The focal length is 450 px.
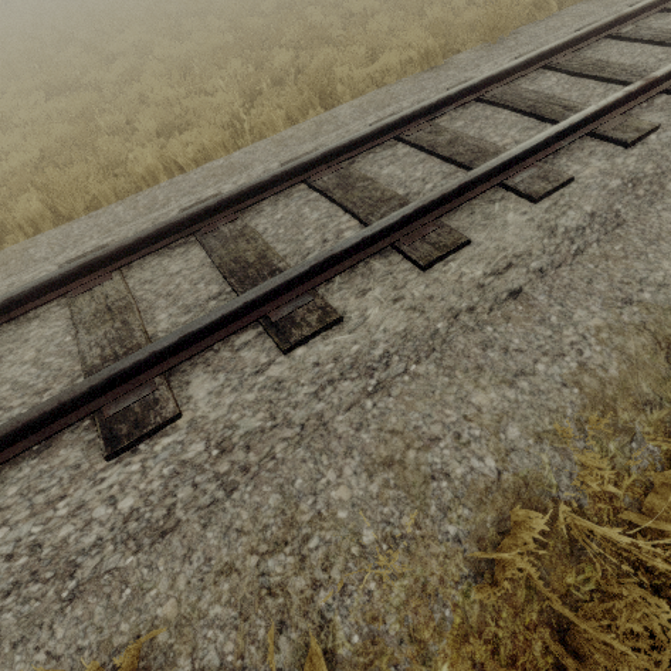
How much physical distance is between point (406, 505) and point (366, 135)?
12.5ft

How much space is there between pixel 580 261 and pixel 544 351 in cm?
96

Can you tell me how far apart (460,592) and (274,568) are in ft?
3.06

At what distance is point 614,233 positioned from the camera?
11.4 ft

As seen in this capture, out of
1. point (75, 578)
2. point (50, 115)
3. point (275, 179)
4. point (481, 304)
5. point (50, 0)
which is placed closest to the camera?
point (75, 578)

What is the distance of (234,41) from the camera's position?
10951 millimetres

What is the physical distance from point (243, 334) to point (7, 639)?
2007 millimetres

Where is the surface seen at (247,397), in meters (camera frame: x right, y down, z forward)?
(-0.55, 0.39, 2.99)

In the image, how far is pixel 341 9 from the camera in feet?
35.2

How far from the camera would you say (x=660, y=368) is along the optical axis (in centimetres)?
274

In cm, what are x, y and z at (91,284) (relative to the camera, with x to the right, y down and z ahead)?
(-214, -47, 412)

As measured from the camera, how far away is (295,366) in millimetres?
3081

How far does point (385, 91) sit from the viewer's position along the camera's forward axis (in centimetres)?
639

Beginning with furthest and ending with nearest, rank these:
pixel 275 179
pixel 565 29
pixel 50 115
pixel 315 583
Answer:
pixel 50 115 → pixel 565 29 → pixel 275 179 → pixel 315 583

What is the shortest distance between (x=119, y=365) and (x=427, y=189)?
2979mm

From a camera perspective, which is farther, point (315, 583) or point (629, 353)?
point (629, 353)

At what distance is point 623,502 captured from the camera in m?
2.49

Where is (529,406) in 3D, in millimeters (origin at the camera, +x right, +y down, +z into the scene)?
(1171, 417, 2689)

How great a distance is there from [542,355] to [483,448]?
0.78 meters

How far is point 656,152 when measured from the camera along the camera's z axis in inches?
151

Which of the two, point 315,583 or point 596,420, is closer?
point 315,583

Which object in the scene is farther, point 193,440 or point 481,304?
point 481,304

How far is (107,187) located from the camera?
590cm
